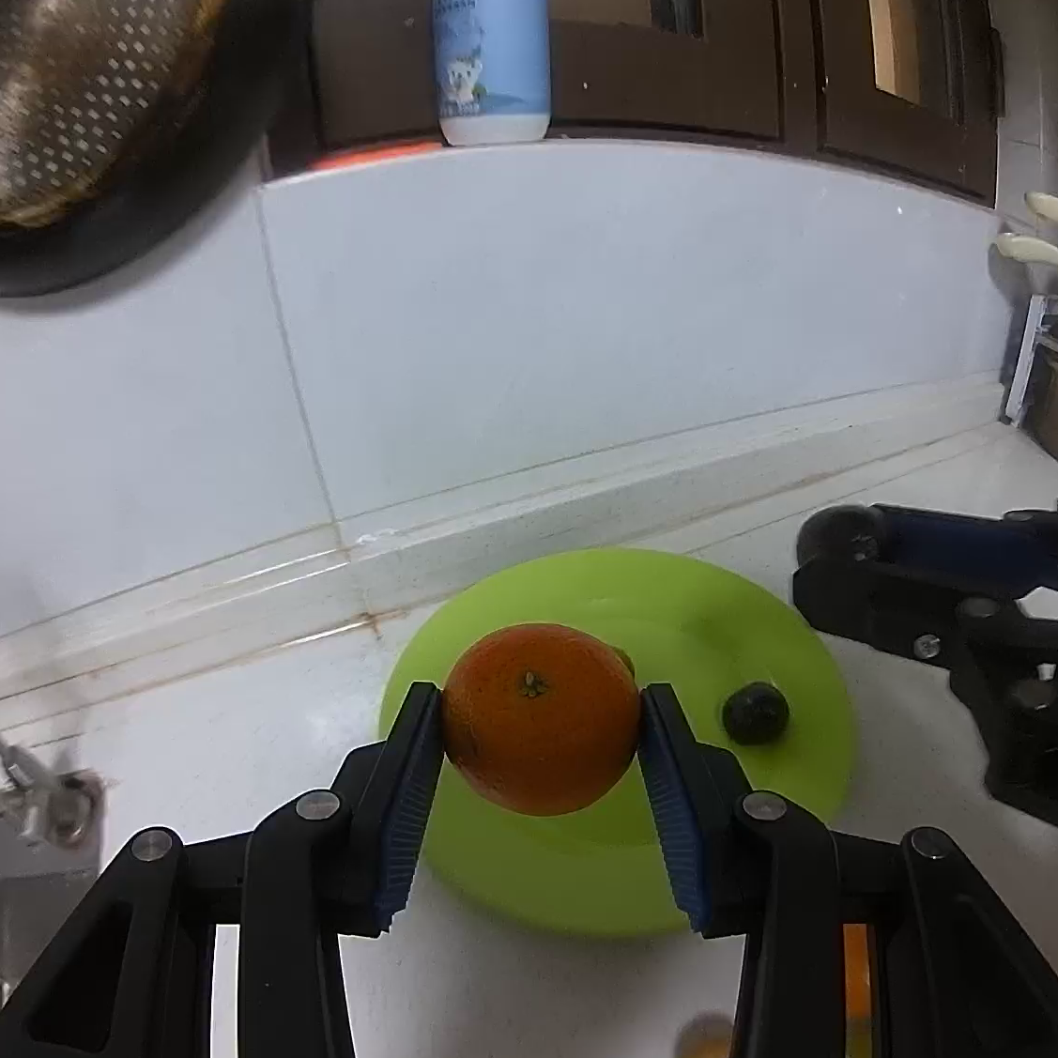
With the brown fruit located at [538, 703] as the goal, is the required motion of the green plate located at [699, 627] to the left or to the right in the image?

left

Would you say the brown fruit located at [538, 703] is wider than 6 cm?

No.

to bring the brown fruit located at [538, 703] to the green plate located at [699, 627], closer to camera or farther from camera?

farther

